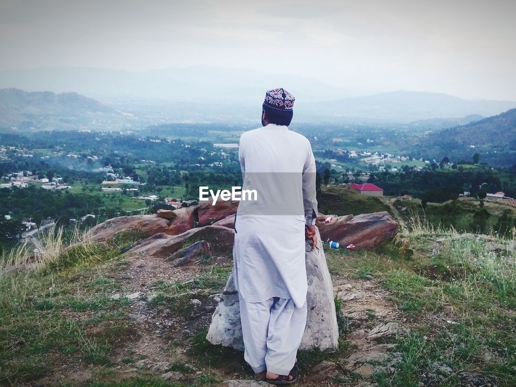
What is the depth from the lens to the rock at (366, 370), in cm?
389.8
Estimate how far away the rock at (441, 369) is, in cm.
388.5
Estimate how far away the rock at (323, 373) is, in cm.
390.6
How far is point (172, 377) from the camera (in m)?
3.723
